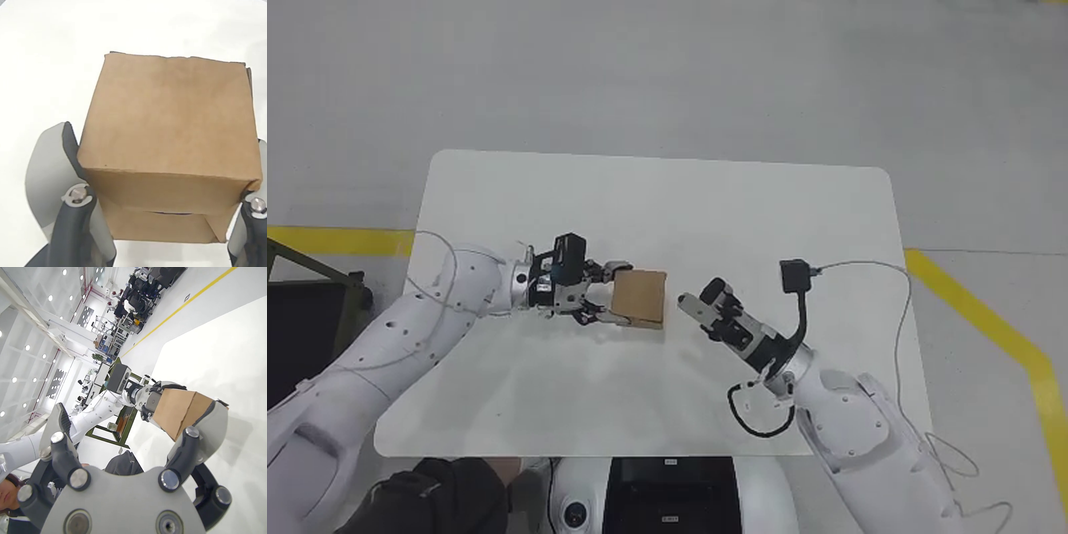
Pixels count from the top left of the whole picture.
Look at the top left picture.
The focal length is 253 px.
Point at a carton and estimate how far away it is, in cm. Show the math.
Location: (172, 123)
Edges: (79, 143), (258, 154)
Apparent span = √((258 - 79)² + (154 - 143)²) = 179 px
Actual span ≈ 7.2 cm
Distance = focal length · actual span / apparent span = 253 · 7.2 / 179 = 10.2 cm
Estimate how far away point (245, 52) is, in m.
0.43
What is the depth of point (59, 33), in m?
0.45
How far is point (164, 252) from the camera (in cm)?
21.8
